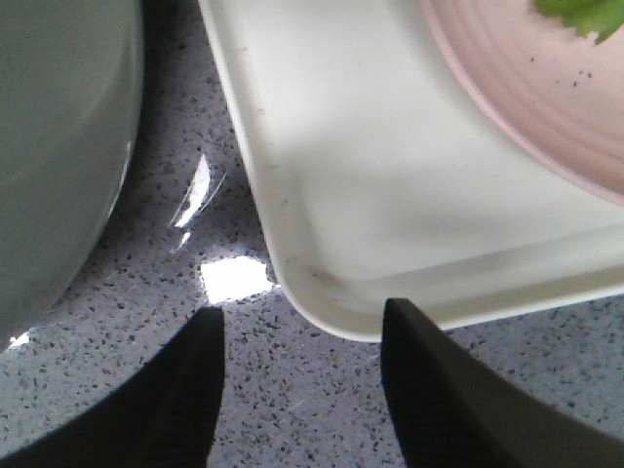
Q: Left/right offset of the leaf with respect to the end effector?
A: Right 0.08 m
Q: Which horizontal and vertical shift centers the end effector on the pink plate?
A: Right 0.08 m, up 0.05 m
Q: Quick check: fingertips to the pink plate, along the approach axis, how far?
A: 0.06 m
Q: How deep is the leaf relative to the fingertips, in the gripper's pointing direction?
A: 0.04 m
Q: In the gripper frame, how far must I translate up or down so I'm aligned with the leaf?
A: Up 0.07 m
